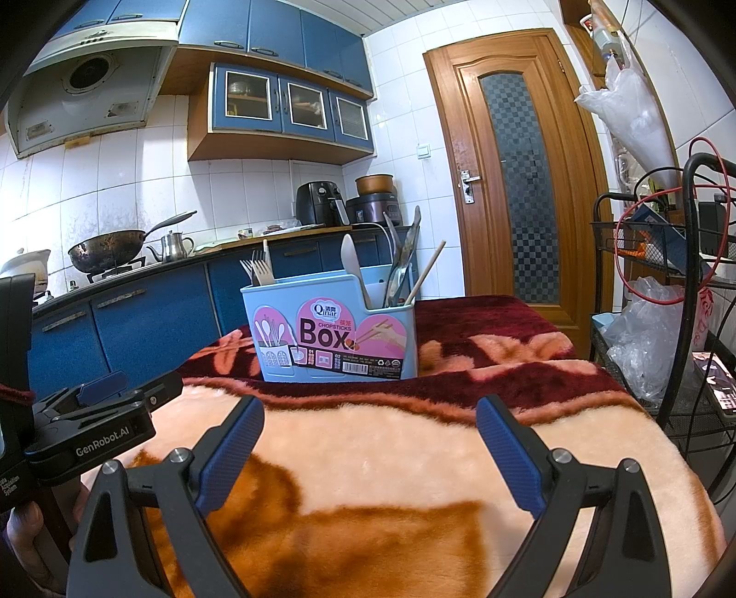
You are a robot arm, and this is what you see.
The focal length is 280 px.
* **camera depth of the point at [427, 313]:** 19.3 in.
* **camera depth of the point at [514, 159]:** 43.9 in.
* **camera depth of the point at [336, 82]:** 47.3 in.
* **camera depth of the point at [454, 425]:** 7.7 in.
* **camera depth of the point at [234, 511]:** 5.2 in.
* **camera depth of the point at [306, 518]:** 5.1 in.
